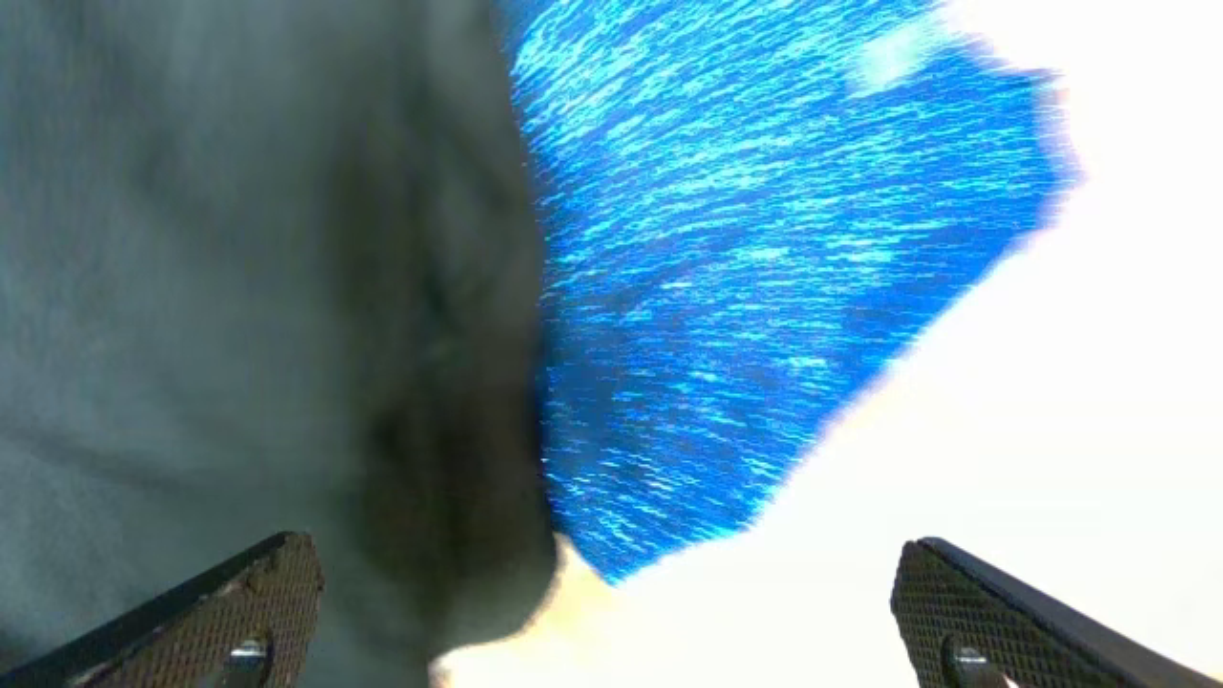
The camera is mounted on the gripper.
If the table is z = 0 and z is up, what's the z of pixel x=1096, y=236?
It's 0.0 cm up.
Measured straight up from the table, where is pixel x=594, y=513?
It's 4.4 cm up.
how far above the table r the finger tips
I'd estimate 13.2 cm.
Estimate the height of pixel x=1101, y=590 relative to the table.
Its height is 0.0 cm.
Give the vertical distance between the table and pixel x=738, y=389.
Its height is 5.3 cm.
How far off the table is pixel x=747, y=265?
Its height is 4.7 cm.
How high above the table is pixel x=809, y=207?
It's 4.4 cm up.
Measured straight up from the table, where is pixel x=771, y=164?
Its height is 4.2 cm.
